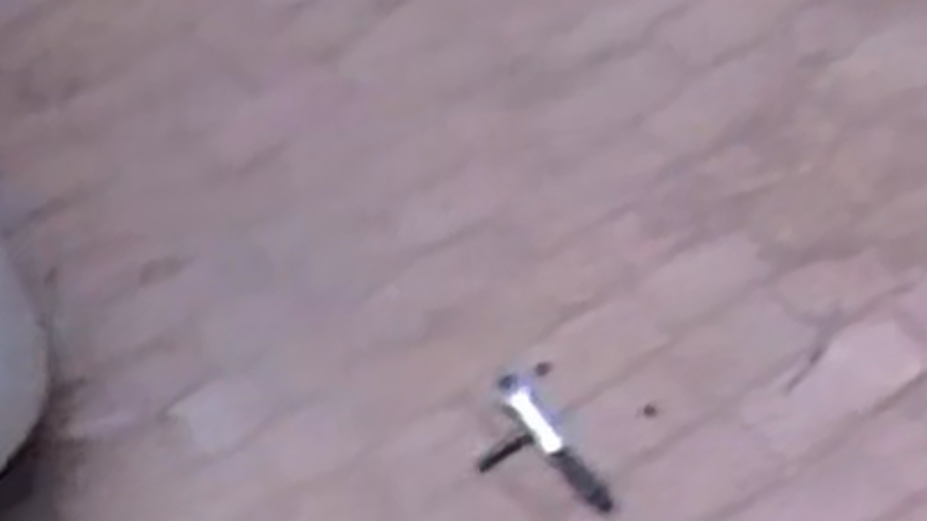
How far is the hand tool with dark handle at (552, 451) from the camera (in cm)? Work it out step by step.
Endpoints: (476, 461), (616, 510)
Actual size ~ 17.1 cm
Size in pixels = sqrt((616 - 476)**2 + (510 - 461)**2) = 148 px
Focal length ~ 1670 px
Depth = focal length * actual size / size in pixels = 1670 * 17.1 / 148 = 193.0 cm
